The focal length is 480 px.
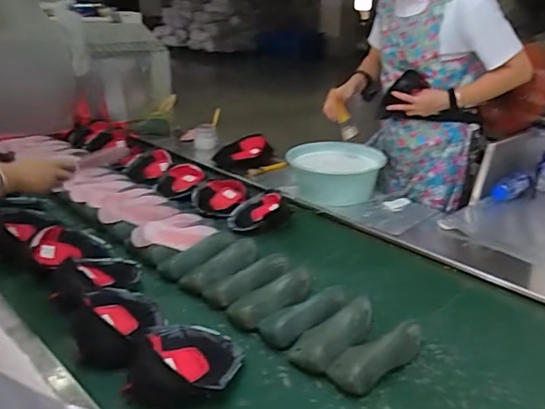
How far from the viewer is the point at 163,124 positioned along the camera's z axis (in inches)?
90.71

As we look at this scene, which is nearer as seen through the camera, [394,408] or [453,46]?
[394,408]

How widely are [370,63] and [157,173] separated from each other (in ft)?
2.781

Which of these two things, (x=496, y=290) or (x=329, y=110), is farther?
(x=329, y=110)

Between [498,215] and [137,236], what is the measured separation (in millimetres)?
1004

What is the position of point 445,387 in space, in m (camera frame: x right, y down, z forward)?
(0.302, 0.319, 0.835)

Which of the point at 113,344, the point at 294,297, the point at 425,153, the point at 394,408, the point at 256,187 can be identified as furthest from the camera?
the point at 256,187

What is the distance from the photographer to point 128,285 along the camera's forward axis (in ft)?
3.520

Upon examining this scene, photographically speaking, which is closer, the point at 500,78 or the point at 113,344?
the point at 113,344

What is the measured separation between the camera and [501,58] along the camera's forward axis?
1.364m

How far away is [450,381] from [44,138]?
175.0cm

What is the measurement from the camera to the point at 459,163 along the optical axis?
1482 millimetres

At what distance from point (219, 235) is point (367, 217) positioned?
471 millimetres

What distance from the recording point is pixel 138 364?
0.830 meters

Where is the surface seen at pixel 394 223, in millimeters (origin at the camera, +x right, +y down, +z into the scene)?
(362, 56, 1399)

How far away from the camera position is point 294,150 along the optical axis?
1.650 meters

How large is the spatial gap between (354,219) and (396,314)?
44.9 cm

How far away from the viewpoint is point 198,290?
1.081 meters

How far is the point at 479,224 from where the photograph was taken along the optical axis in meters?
1.327

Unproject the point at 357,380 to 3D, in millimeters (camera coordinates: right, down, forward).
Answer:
(144, 292, 812)

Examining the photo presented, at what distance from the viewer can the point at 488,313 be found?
1.016m

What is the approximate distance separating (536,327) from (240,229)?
76.5 cm

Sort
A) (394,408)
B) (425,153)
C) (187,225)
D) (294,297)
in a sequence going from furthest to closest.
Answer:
(425,153) > (187,225) > (294,297) > (394,408)
